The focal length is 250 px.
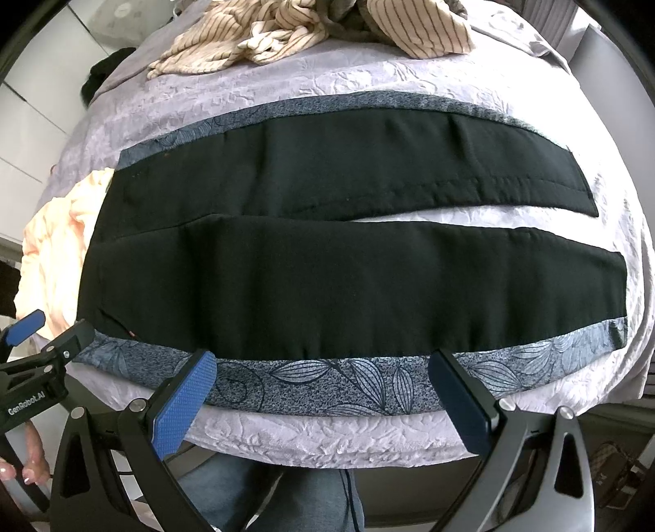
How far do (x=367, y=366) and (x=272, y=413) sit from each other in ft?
0.341

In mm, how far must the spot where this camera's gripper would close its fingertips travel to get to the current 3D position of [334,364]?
85

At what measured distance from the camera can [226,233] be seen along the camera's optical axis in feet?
0.731

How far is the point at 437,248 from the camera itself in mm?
213

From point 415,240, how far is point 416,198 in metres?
0.063

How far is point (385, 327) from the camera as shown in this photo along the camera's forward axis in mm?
209

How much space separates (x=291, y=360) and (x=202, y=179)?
9.55 inches

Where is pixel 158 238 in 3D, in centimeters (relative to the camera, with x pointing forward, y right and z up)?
(26.4, -20.4, 5.1)

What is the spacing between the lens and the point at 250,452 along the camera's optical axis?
22.5 centimetres

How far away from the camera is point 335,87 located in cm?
28.9

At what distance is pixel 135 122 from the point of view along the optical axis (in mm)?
350

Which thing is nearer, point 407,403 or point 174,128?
point 407,403

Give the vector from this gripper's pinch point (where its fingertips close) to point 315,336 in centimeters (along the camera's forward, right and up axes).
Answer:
(8.0, -0.6, -1.2)

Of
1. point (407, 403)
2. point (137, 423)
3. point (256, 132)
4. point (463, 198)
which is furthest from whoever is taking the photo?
point (256, 132)

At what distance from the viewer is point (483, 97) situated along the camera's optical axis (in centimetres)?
25.0

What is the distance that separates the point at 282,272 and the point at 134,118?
54.4 centimetres

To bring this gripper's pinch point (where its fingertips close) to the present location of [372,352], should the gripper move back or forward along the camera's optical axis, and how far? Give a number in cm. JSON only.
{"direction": "forward", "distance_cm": 7.7}

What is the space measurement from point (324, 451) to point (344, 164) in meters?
0.306

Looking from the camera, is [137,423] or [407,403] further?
[407,403]

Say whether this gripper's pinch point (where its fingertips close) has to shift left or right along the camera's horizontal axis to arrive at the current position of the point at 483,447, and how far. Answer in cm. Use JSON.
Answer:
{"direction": "right", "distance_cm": 5.0}

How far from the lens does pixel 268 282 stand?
0.214 metres

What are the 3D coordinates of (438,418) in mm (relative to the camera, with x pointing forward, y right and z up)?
(196, 112, -134)

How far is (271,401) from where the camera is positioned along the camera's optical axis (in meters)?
0.211

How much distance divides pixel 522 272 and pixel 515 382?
0.370 ft

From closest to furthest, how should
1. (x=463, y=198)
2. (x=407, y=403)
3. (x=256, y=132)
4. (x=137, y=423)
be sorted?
1. (x=137, y=423)
2. (x=407, y=403)
3. (x=463, y=198)
4. (x=256, y=132)

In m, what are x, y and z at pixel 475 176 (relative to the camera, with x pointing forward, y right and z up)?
(0.241, 0.183, 0.122)

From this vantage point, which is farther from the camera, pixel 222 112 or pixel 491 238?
pixel 222 112
